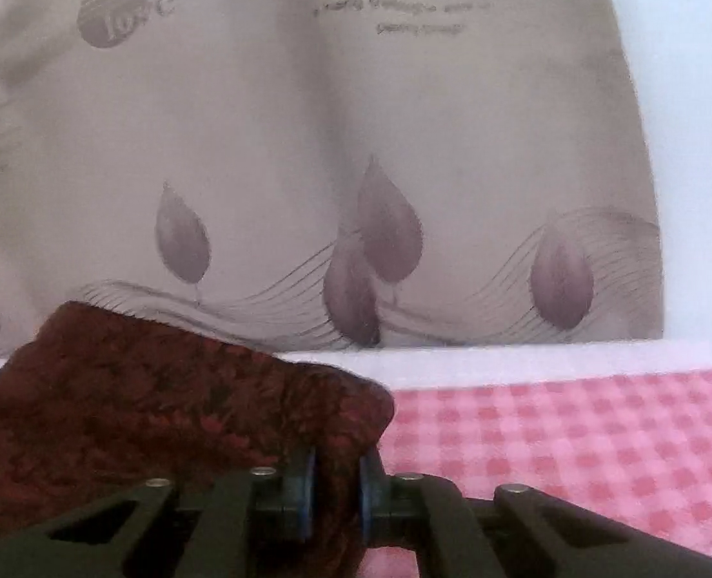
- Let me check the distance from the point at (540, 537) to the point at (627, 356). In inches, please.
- 12.8 inches
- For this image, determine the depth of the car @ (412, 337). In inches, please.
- I can't tell, because I don't see any car.
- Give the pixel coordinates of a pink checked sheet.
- (640, 444)
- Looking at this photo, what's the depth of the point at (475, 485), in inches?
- 9.0 inches
